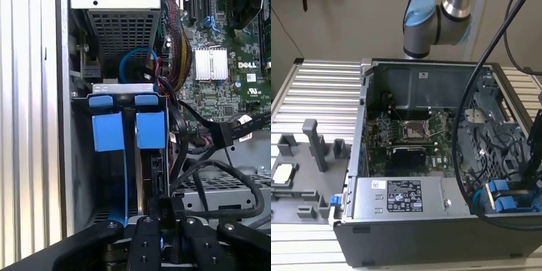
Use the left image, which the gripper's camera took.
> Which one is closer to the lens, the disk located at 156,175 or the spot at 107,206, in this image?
The disk located at 156,175
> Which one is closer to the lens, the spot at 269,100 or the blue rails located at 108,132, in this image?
The blue rails located at 108,132
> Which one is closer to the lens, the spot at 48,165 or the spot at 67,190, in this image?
The spot at 67,190
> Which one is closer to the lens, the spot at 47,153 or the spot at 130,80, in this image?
The spot at 130,80
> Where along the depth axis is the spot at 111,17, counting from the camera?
16.4 cm
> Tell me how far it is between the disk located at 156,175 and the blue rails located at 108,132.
4.8 cm
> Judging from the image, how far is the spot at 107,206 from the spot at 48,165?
11.1 cm
